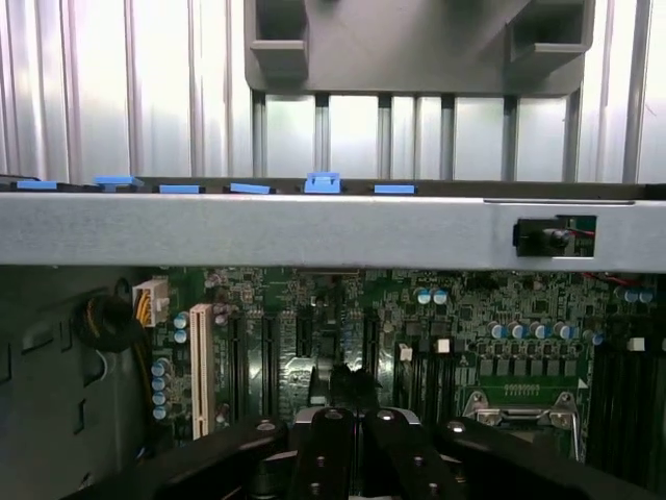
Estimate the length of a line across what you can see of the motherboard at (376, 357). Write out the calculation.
Real size ≈ 27.4 cm
Edges: (153, 348), (592, 367)
Apparent size = √((592 − 153)² + (367 − 348)²) = 439 px
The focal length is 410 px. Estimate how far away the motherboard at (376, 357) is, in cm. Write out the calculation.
Depth = focal length × real size ÷ apparent size = 410 × 27.4 ÷ 439 = 25.6 cm
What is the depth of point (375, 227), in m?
0.095
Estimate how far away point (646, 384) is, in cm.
25.0
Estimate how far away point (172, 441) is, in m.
0.253
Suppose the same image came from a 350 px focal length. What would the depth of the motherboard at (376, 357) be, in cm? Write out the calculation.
Depth = focal length × real size ÷ apparent size = 350 × 27.4 ÷ 439 = 21.8 cm
